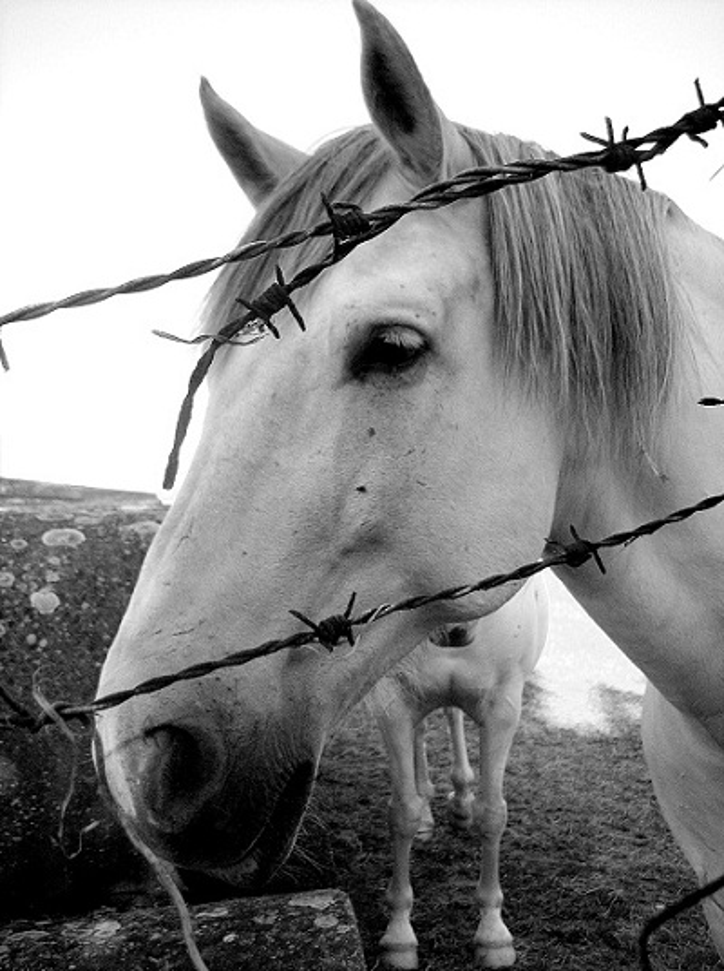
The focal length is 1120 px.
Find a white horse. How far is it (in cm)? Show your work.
Pixel: (496, 712)
Endpoints: (413, 966), (529, 582)
Span in the image = √((529 - 413)² + (966 - 582)²) = 401 px
Real span ≈ 118.0 cm
Depth = focal length · real span / span in the image = 1120 · 118.0 / 401 = 329.6 cm
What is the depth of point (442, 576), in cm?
161.2
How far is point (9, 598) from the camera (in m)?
2.72
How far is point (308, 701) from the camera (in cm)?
154.4
